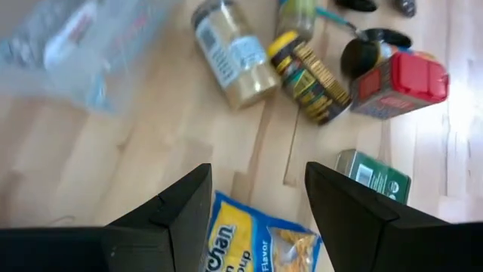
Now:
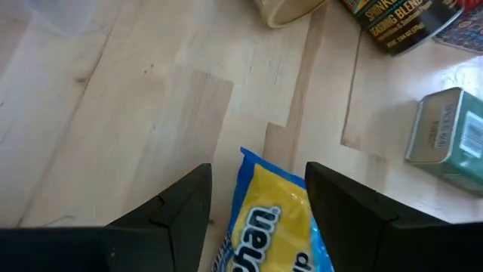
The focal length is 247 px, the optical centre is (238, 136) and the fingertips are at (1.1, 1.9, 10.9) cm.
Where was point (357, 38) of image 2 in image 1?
[296, 114]
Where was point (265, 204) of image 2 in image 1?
[227, 223]
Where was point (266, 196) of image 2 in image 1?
[228, 219]
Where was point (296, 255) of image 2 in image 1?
[243, 251]
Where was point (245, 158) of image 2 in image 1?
[217, 197]
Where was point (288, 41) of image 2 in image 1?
[249, 118]
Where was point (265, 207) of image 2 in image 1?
[227, 225]
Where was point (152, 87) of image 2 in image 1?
[163, 149]
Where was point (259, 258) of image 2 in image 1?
[223, 254]
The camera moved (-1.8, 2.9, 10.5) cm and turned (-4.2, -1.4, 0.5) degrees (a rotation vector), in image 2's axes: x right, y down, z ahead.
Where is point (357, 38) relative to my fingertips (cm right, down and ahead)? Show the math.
In image 1: (296, 114)
Lens distortion: small
Without the rotation = (296, 114) rotated by (4.2, 1.4, -0.5) degrees = (303, 95)
Shift in y = 95 - 38 = 57 px
Pixels from centre = 95 - 136 = -41 px
Depth = (focal length * move down - pixels from centre * move ahead) / shift = (247 * 2.9 - (-41) * 10.5) / 57 = (716.3 - (-430.5)) / 57 = 1146.8 / 57 = 20.1 cm
Right of the camera = (x - centre x) * depth / focal length = (357 - 238) * 20.1 / 247 = 9.7 cm
Down from the camera = (y - centre y) * depth / focal length = (38 - 136) * 20.1 / 247 = -8.0 cm
From the fingertips = (right, down, depth) - fingertips = (9.7, -8.0, 20.1) - (1.1, 1.9, 10.9) = (8.6, -9.9, 9.2) cm
Between the fingers? no
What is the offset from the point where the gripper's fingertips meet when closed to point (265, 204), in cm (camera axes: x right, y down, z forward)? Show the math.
In image 1: (227, 223)
Lens distortion: small
Without the rotation = (227, 223) rotated by (4.2, 1.4, -0.5) degrees = (234, 203)
Shift in x = 234 - 265 = -31 px
Pixels from centre = 234 - 238 = -4 px
Depth = (focal length * move right - pixels from centre * move ahead) / shift = (247 * (-1.8) - (-4) * 10.5) / (-31) = (-444.6 - (-42)) / (-31) = -402.6 / (-31) = 13.0 cm
Right of the camera = (x - centre x) * depth / focal length = (265 - 238) * 13.0 / 247 = 1.4 cm
Down from the camera = (y - centre y) * depth / focal length = (204 - 136) * 13.0 / 247 = 3.6 cm
From the fingertips = (right, down, depth) - fingertips = (1.4, 3.6, 13.0) - (1.1, 1.9, 10.9) = (0.3, 1.7, 2.1) cm
Between the fingers? no
